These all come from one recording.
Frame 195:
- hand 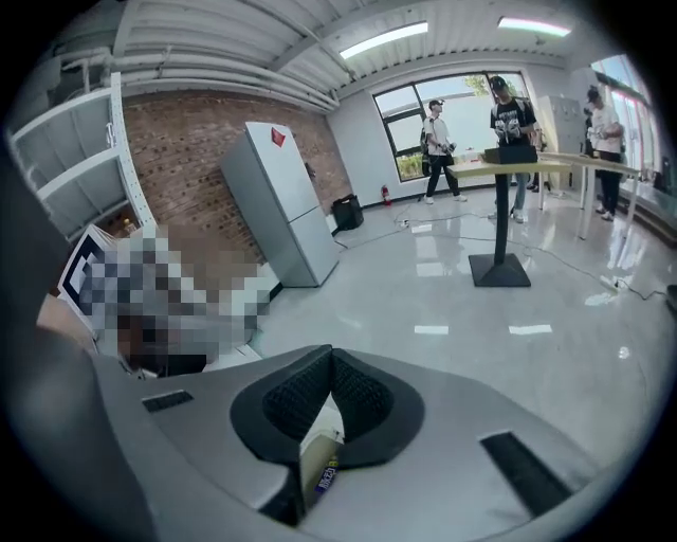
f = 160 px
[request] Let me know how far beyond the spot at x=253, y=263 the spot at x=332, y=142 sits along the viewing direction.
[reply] 4.8 feet.
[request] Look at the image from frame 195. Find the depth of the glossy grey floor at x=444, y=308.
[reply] 2.7 feet.
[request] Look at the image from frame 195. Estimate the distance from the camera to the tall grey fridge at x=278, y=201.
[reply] 3.7 feet.
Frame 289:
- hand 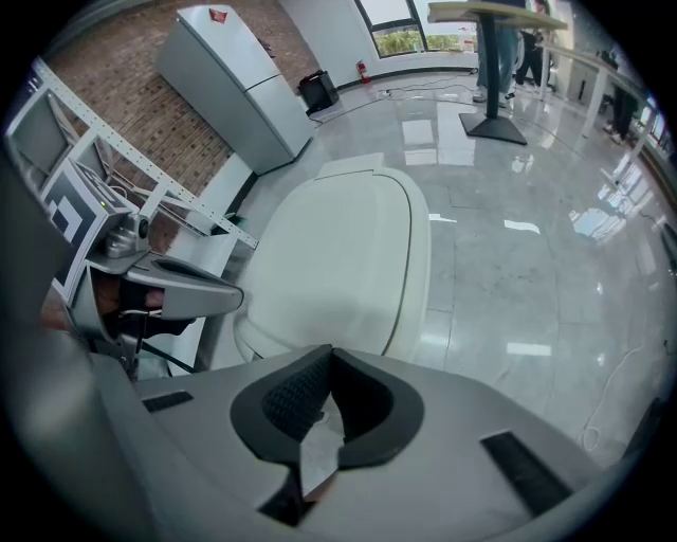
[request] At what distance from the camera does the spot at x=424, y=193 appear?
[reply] 1.9 feet.
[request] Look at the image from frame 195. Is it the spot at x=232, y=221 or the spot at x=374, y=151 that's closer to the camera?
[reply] The spot at x=232, y=221.
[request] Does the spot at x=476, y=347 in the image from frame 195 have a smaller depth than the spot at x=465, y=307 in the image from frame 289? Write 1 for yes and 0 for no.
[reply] 0
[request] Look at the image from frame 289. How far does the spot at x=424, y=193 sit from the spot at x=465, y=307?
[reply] 1.6 feet.
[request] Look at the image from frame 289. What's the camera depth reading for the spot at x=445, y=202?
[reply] 1.7 feet.
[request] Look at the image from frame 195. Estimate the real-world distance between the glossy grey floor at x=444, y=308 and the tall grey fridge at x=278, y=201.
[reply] 4.4 feet.
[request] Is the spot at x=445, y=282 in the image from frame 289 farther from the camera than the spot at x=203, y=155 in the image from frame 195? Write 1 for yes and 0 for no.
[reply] 0
